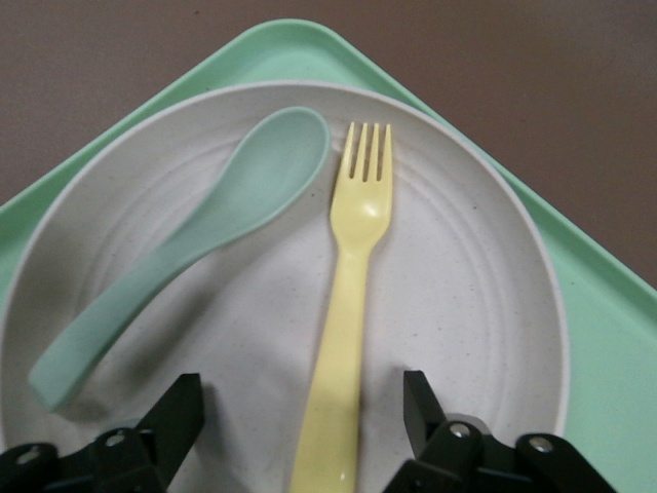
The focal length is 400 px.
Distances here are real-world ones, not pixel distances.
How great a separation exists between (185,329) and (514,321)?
12.9 cm

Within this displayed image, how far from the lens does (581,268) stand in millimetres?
172

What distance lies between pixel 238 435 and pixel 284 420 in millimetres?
18

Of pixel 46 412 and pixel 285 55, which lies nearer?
pixel 46 412

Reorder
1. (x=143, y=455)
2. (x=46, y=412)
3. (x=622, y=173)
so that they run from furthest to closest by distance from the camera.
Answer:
(x=622, y=173) > (x=46, y=412) > (x=143, y=455)

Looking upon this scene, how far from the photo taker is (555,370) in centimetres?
13.6

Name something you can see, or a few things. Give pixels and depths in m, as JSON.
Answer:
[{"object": "plate", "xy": [462, 308], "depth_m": 0.160}]

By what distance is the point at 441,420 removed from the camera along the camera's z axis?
4.73 inches

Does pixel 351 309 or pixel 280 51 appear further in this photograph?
pixel 280 51

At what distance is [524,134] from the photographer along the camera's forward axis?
0.198 m

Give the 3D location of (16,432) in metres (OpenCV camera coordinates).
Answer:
(-0.103, 0.061, 0.129)

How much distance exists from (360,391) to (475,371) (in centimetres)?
4.5

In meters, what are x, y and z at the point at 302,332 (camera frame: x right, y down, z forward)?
(-0.011, 0.034, 0.159)

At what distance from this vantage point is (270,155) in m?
0.166

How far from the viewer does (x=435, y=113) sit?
0.607 ft

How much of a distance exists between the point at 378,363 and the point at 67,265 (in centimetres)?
12.5

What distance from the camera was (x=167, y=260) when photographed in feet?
0.481

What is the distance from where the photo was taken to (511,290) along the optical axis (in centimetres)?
15.5
